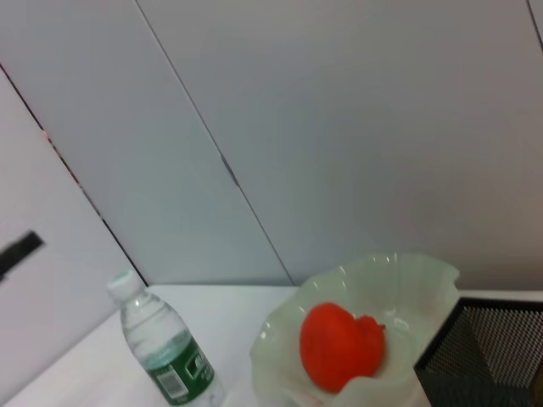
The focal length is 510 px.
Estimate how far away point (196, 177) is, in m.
0.736
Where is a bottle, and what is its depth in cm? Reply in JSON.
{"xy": [159, 338], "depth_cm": 53.0}
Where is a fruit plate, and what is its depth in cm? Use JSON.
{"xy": [405, 290], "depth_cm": 54.3}
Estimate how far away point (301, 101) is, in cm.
55.7
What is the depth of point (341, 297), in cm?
58.1
